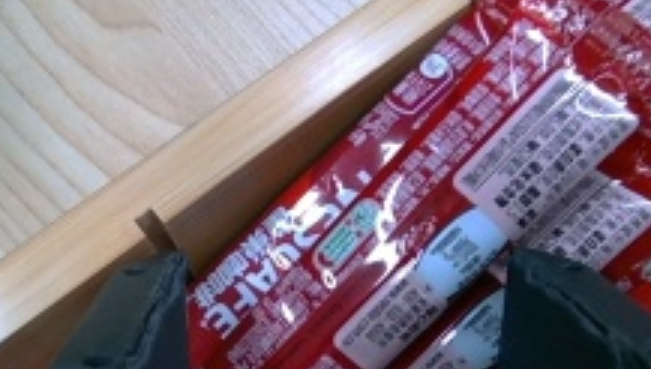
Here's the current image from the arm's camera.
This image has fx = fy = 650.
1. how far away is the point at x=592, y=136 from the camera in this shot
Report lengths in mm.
101 millimeters
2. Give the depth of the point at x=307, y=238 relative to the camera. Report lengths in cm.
11.0 centimeters
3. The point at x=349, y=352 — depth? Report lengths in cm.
10.3 centimeters
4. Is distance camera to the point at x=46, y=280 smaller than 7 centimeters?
no
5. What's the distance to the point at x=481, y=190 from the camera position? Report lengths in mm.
103 millimeters
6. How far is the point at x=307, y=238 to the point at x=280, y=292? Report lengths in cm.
1.0 centimeters
